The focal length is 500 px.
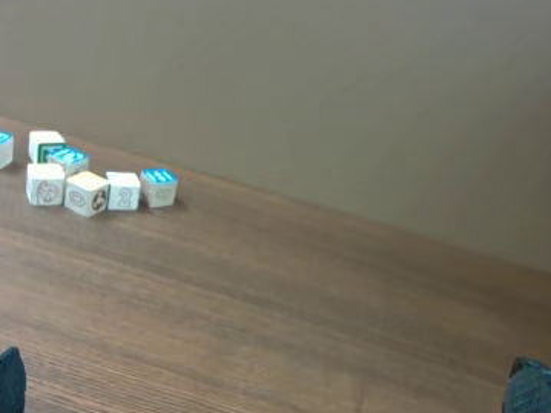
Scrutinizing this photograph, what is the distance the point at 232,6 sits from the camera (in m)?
0.555

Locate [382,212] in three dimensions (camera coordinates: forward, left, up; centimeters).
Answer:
(64.3, -13.8, -0.8)

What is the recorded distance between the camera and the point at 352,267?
0.524 m

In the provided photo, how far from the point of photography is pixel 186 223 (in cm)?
51.4

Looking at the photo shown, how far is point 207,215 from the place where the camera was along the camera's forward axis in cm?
54.3

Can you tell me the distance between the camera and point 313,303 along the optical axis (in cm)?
45.2

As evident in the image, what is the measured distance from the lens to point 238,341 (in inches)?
14.93

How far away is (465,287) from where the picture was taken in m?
0.554

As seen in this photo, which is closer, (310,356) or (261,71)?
(310,356)

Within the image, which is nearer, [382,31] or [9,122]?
[382,31]

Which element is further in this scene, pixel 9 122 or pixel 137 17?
pixel 9 122

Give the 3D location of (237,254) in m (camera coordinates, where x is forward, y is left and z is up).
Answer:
(0.489, 0.038, -0.046)

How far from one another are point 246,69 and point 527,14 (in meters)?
0.312

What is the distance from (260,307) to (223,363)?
7.7cm

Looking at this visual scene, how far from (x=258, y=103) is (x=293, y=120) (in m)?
0.047

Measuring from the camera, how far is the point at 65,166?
0.498 m

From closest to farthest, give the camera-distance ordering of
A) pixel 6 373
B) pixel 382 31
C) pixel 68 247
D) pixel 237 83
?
pixel 6 373 → pixel 68 247 → pixel 382 31 → pixel 237 83

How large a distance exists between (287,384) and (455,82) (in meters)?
0.395

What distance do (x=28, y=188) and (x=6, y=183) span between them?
3.9 cm

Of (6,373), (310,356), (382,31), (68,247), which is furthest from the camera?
(382,31)

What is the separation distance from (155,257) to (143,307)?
71mm

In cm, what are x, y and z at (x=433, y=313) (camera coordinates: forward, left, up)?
(48.7, -15.3, -10.4)

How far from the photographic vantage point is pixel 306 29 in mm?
558
